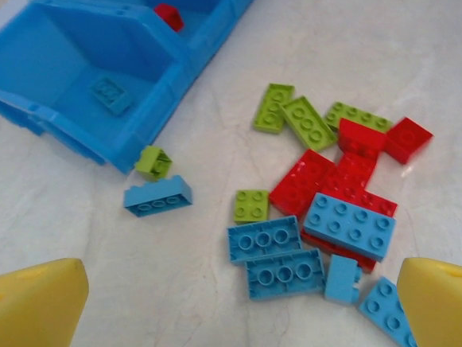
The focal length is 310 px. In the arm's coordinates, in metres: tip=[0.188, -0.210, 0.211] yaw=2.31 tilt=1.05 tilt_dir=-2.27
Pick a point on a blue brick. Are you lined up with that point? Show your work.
Blue brick: at (359, 229)
Spot straight below the gripper: (297, 327)
Offset right in the image ≈ 0.057 m
Offset up in the image ≈ 0.060 m
Image right, in the arm's axes = (cos(yaw), sin(yaw)) = (cos(2.31), sin(2.31)) = (-0.674, 0.739)
Image up, in the arm's axes = (-sin(yaw), cos(yaw)) = (-0.739, -0.674)
Move = offset right * image right + offset up * image up = 0.057 * (-0.674, 0.739) + 0.060 * (-0.739, -0.674) = (-0.083, 0.002) m
Goal = tip + move = (0.188, -0.210) + (-0.083, 0.002) = (0.105, -0.208) m
Length of the move = sqrt((-0.083)^2 + 0.002^2) = 0.083 m
Lined up (within 0.02 m)? 0.083 >= 0.02, so no
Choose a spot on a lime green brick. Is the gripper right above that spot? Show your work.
Lime green brick: at (252, 203)
Spot straight below the gripper: (297, 327)
Offset right in the image ≈ -0.030 m
Offset up in the image ≈ 0.103 m
Image right, in the arm's axes = (cos(yaw), sin(yaw)) = (cos(2.31), sin(2.31)) = (-0.674, 0.739)
Image up, in the arm's axes = (-sin(yaw), cos(yaw)) = (-0.739, -0.674)
Move = offset right * image right + offset up * image up = -0.030 * (-0.674, 0.739) + 0.103 * (-0.739, -0.674) = (-0.056, -0.092) m
Goal = tip + move = (0.188, -0.210) + (-0.056, -0.092) = (0.132, -0.302) m
Length of the move = sqrt((-0.056)^2 + (-0.092)^2) = 0.108 m
Lined up (within 0.02 m)? 0.108 >= 0.02, so no
